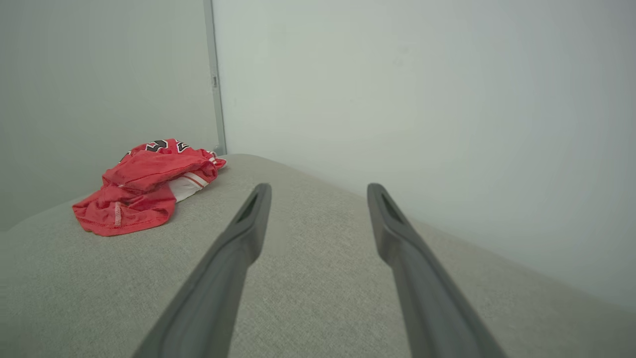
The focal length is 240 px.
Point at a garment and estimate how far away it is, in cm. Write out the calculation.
Pixel: (164, 170)
Opposite edges: (94, 232), (191, 148)
Span in the image = sqrt((191 - 94)**2 + (232 - 148)**2) = 128 px
Real span ~ 21.1 cm
Depth = focal length * real span / span in the image = 240 * 21.1 / 128 = 39.6 cm
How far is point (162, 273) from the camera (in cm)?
27.9
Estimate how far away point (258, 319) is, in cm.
23.7
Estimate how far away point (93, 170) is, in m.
0.724
